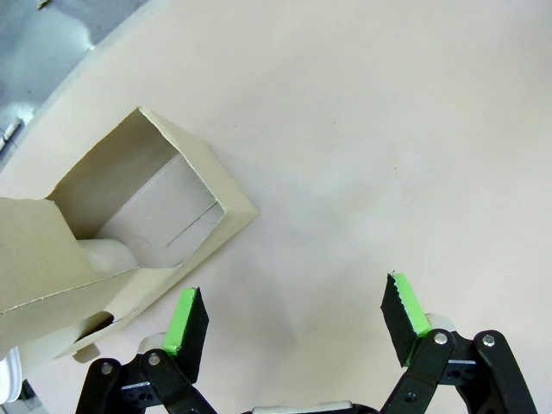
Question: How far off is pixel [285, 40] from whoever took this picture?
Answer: 0.248 meters

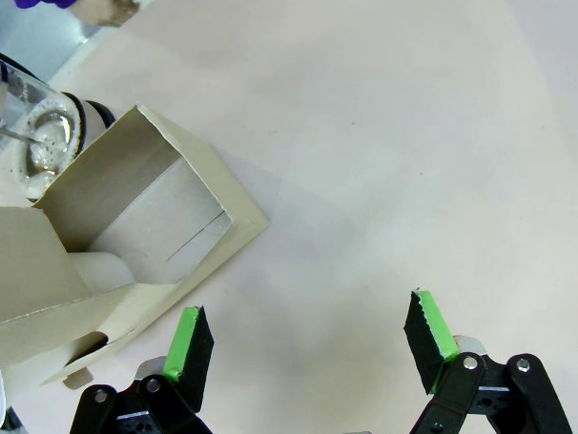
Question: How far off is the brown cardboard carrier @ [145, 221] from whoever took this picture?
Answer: 0.256 meters

